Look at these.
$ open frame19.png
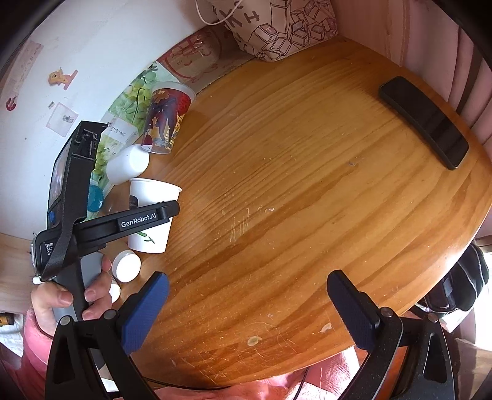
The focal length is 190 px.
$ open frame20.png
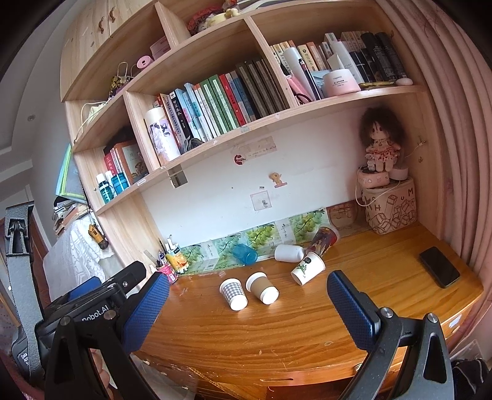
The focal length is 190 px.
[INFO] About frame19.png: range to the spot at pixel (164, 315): 23.7 cm
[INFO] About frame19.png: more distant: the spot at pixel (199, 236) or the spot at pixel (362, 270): the spot at pixel (199, 236)
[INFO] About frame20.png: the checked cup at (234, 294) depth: 51.2 cm
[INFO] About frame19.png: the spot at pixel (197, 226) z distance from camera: 24.2 cm
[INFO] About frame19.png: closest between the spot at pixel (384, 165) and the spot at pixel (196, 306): the spot at pixel (384, 165)
